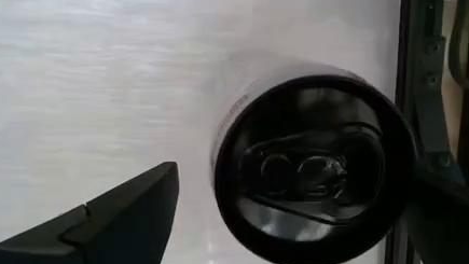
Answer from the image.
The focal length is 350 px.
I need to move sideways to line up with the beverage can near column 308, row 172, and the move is 0.4 centimeters to the right.
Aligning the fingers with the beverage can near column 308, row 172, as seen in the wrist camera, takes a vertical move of 0.8 centimeters up.
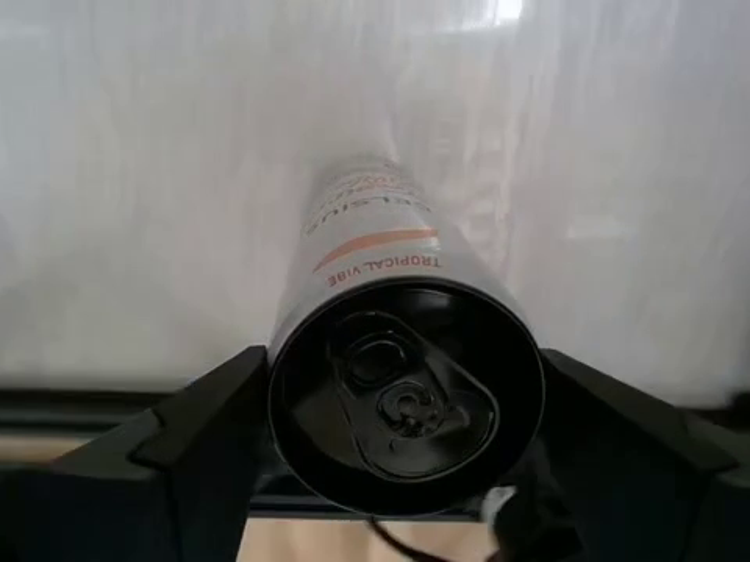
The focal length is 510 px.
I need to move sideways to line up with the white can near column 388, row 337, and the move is 0.5 centimeters to the left.
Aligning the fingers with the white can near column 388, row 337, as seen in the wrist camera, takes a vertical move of 1.5 centimeters up.
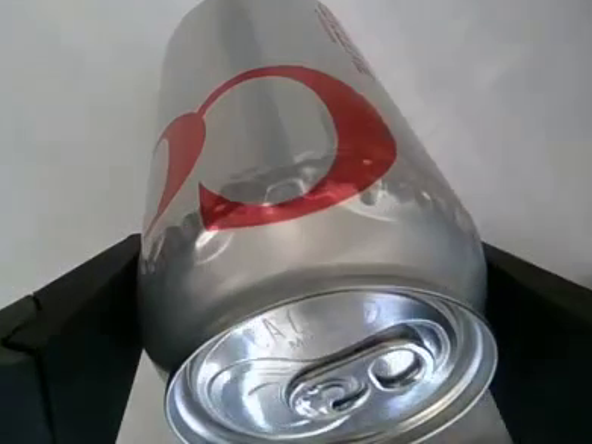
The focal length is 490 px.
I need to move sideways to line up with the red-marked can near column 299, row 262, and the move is 0.5 centimeters to the left.
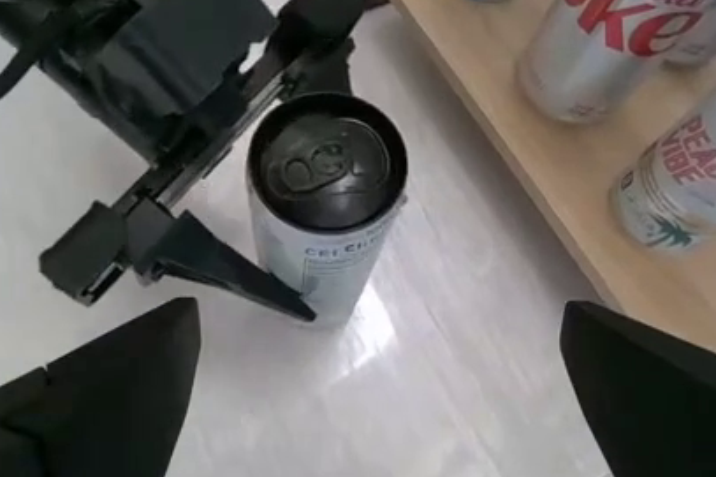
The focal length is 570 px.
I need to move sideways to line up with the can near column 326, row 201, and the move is 1.3 centimeters to the left.
